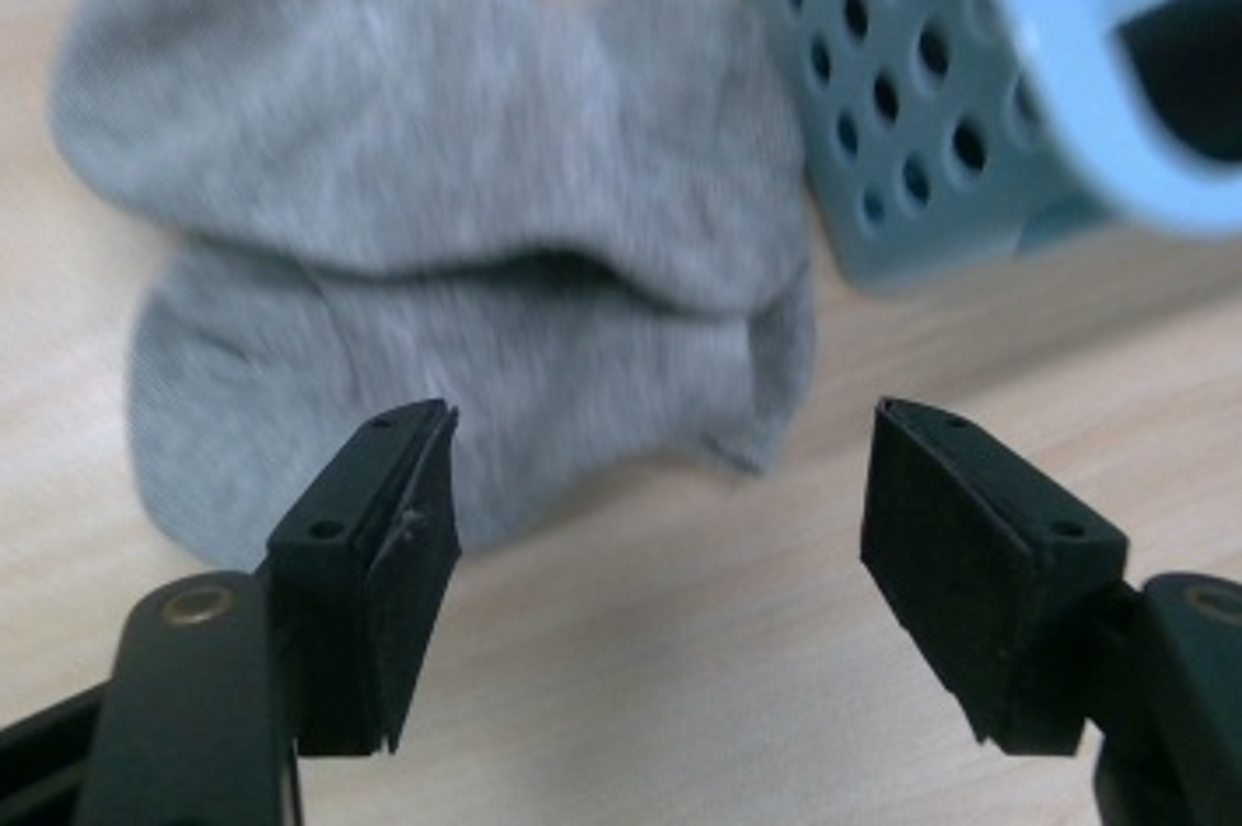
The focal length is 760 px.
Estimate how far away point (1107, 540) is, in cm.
6.7
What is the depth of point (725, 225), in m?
0.154
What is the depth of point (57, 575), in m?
0.140
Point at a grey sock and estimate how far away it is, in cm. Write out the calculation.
Pixel: (589, 379)
Opposite edges: (130, 400), (781, 425)
Size in pixels = √((781 − 130)² + (425 − 400)²) = 651 px
True size ≈ 12.7 cm
Depth = focal length × true size ÷ size in pixels = 760 × 12.7 ÷ 651 = 14.8 cm
